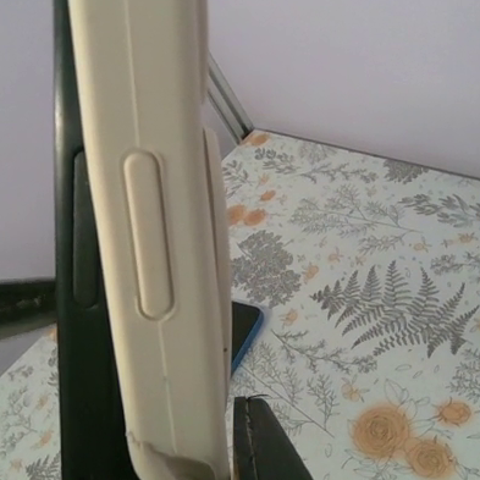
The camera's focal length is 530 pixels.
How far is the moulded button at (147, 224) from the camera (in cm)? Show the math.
Actual size: about 1.8 cm
Edge pixels: (139, 151), (159, 317)
Apparent size = sqrt((159 - 139)^2 + (317 - 151)^2) = 167 px
Distance from the camera = focal length * actual size / apparent size = 530 * 1.8 / 167 = 5.7 cm
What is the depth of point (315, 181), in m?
0.660
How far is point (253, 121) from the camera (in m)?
0.842
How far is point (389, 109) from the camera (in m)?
0.561
